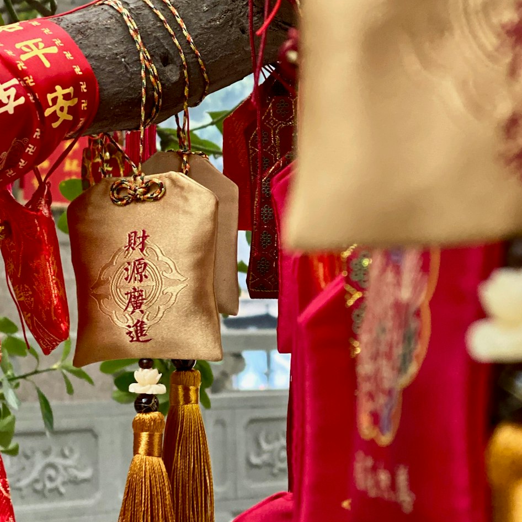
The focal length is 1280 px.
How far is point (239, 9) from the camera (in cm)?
65.0
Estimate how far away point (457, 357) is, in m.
0.392
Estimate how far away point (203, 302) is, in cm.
66.4
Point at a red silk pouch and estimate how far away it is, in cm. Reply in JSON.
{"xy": [424, 407], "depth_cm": 40.1}
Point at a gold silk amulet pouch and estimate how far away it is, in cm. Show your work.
Pixel: (145, 269)
Opposite edges: (142, 179), (149, 356)
Size in pixels = √((149 - 142)² + (356 - 179)²) = 177 px
Real size ≈ 9.2 cm
Distance from the camera = focal length · real size / size in pixels = 1280 · 9.2 / 177 = 66.5 cm
